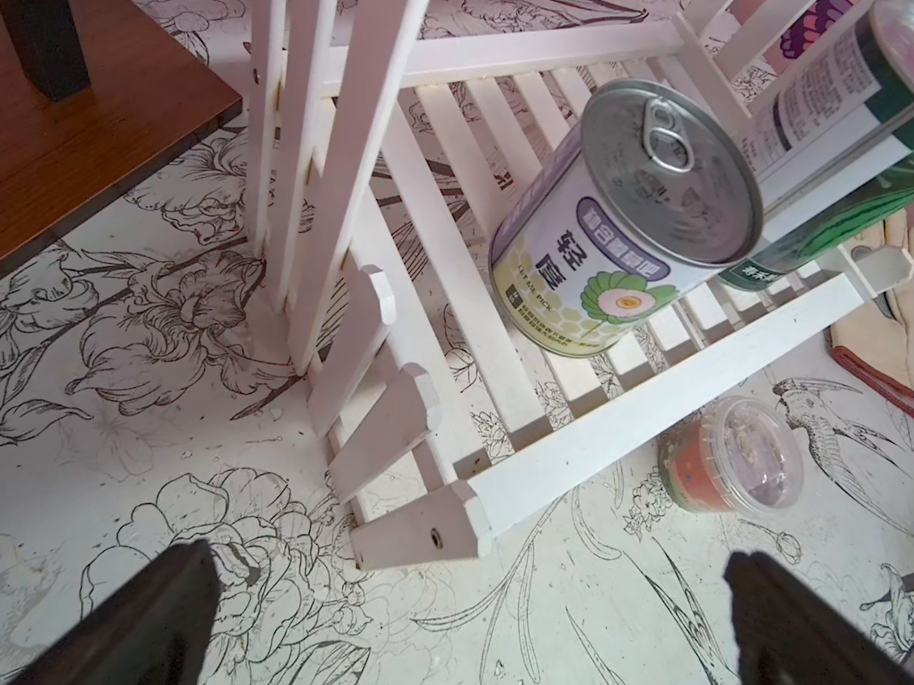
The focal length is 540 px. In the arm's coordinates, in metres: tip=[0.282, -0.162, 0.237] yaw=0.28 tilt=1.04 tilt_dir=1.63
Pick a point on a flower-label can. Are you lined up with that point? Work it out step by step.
Flower-label can: at (634, 214)
Spot straight below the gripper: (323, 603)
Error right in the picture ≈ 0.059 m
Error up in the picture ≈ 0.096 m
Picture right, in the arm's axes = (cos(yaw), sin(yaw)) = (cos(0.28), sin(0.28)) = (0.961, 0.276)
Picture up, in the arm's axes = (-sin(yaw), cos(yaw)) = (-0.276, 0.961)
Move = error right × picture right + error up × picture up = 0.059 × (0.961, 0.276) + 0.096 × (-0.276, 0.961) = (0.030, 0.109) m
New position = tip + move = (0.282, -0.162) + (0.030, 0.109) = (0.312, -0.053) m
Distance to move = √(0.030² + 0.109²) = 0.113 m
Lined up (within 0.02 m)? 0.113 ≥ 0.02, so no
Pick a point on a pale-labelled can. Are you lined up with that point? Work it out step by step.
Pale-labelled can: at (892, 106)
Spot straight below the gripper: (323, 603)
Error right in the picture ≈ 0.163 m
Error up in the picture ≈ 0.148 m
Picture right, in the arm's axes = (cos(yaw), sin(yaw)) = (cos(0.28), sin(0.28)) = (0.961, 0.276)
Picture up, in the arm's axes = (-sin(yaw), cos(yaw)) = (-0.276, 0.961)
Move = error right × picture right + error up × picture up = 0.163 × (0.961, 0.276) + 0.148 × (-0.276, 0.961) = (0.116, 0.187) m
New position = tip + move = (0.282, -0.162) + (0.116, 0.187) = (0.398, 0.025) m
Distance to move = √(0.116² + 0.187²) = 0.220 m
Lined up (within 0.02 m)? 0.220 ≥ 0.02, so no
